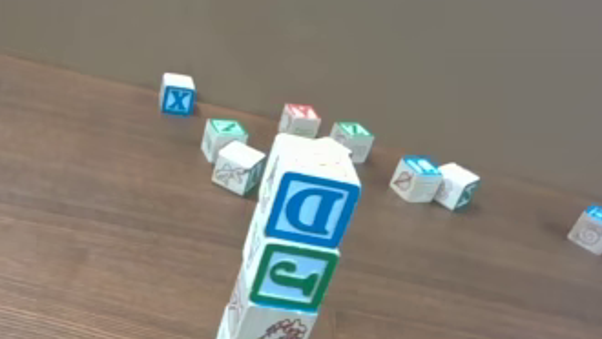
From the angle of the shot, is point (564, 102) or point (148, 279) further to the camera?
point (564, 102)

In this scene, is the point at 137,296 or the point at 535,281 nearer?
the point at 137,296

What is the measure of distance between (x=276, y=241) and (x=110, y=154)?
29.4cm

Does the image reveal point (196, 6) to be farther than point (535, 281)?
Yes

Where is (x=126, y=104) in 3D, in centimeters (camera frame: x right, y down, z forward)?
(-17.0, -6.3, 55.9)

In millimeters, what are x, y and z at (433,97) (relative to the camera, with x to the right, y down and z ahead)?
(131, -73, 630)

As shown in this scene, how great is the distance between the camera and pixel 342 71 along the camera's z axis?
0.61m

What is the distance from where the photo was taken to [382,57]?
607mm

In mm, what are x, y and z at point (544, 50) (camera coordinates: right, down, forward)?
(231, -115, 611)

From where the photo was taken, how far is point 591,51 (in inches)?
24.17

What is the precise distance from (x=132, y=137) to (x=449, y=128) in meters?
0.33

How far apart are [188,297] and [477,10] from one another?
40.1cm

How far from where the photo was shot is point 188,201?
17.55 inches

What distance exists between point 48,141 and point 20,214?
4.17 inches

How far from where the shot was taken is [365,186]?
554mm

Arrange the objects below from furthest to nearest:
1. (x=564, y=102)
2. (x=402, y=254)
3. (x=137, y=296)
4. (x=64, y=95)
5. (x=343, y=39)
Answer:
(x=564, y=102)
(x=343, y=39)
(x=64, y=95)
(x=402, y=254)
(x=137, y=296)

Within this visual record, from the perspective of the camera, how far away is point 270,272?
0.23 metres

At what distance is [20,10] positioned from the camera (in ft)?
1.84

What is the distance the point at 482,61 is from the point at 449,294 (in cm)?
26.8

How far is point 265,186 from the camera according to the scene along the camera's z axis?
0.756 feet

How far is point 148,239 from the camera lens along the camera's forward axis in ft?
1.28

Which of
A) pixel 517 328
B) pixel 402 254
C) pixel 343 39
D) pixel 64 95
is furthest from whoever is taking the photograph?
pixel 343 39

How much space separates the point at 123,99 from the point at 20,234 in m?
0.24
